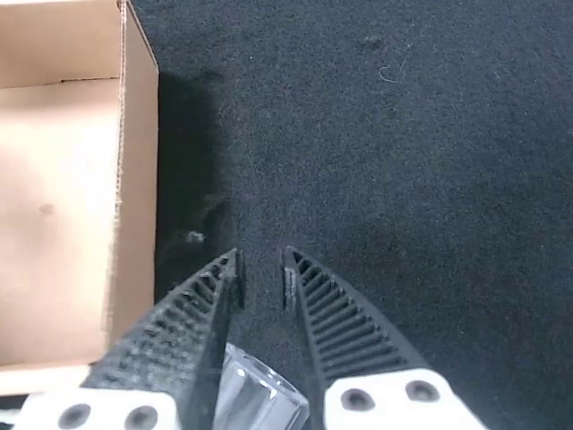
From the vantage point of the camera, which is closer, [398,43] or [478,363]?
[478,363]

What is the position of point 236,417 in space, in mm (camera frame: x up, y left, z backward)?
(-81, 18, -160)

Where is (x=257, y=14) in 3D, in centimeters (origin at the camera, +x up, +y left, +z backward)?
(10.9, 1.4, -22.6)

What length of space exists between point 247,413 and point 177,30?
0.641 feet

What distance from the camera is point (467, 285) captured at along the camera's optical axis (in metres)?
0.18

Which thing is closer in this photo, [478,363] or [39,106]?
[478,363]

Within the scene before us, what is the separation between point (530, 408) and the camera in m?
0.16

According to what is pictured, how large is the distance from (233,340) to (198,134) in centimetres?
10.1

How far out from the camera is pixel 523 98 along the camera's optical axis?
20.2 centimetres

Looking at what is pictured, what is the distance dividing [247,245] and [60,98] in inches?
4.96

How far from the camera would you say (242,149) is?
0.20 meters

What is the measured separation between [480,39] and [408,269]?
0.13 m

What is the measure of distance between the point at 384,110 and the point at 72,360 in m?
0.18

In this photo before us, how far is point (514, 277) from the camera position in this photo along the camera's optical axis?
0.580ft

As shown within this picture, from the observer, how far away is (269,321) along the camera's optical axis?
17.6 cm

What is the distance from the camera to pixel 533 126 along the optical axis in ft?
0.65

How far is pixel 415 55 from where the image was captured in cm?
21.3

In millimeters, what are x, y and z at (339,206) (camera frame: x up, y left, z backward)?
(2, -27, -190)

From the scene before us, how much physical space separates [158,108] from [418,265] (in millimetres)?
149

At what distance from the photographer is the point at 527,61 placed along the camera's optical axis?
0.683ft

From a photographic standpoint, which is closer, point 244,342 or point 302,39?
point 244,342
